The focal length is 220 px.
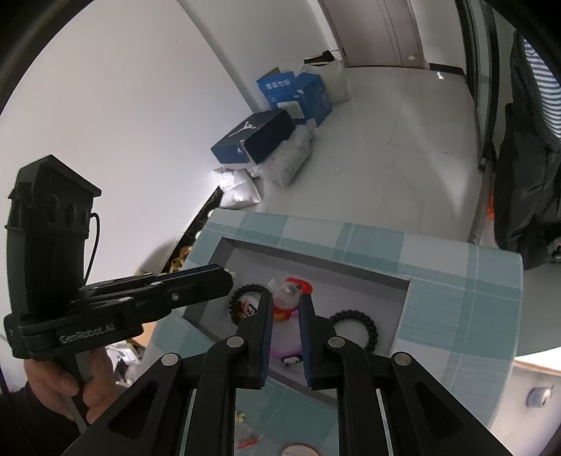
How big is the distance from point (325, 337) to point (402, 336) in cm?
12.3

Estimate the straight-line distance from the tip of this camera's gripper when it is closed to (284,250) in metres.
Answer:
0.059

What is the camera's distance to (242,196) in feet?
3.189

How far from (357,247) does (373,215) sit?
569mm

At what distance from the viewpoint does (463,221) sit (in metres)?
0.561

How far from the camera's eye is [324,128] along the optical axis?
1115 millimetres

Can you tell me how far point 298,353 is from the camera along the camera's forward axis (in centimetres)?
17.5

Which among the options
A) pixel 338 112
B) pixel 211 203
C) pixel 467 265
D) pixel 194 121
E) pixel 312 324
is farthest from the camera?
pixel 338 112

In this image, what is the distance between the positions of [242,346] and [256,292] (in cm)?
16.0

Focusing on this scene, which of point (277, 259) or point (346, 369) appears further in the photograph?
point (277, 259)

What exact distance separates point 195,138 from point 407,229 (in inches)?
39.05

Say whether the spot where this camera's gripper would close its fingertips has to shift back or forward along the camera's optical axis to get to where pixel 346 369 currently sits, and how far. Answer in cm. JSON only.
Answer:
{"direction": "back", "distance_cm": 6.7}

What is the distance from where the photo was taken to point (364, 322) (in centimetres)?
17.6

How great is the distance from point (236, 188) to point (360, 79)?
4.846ft

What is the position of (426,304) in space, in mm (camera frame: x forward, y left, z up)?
(162, -128, -56)

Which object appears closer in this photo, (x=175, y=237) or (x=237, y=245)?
(x=237, y=245)

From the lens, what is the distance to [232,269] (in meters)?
0.240

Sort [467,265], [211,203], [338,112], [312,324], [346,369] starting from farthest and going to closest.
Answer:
[338,112] > [211,203] > [467,265] > [312,324] > [346,369]

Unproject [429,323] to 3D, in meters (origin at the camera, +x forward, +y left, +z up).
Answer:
(0.153, -0.128, -0.072)

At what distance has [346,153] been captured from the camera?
94.0cm

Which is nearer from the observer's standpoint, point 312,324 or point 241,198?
point 312,324

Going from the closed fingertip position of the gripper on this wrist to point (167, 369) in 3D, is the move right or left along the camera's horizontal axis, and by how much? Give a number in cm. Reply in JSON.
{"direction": "left", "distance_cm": 4.3}

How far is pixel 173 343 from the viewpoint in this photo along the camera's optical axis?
253 millimetres

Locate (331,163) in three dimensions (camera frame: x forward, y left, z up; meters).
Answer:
(0.941, -0.206, 0.369)

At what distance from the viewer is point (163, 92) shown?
66.6 centimetres

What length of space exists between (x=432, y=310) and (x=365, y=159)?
87.5cm

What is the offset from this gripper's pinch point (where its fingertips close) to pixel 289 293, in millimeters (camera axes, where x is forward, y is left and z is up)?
(2, -1, 6)
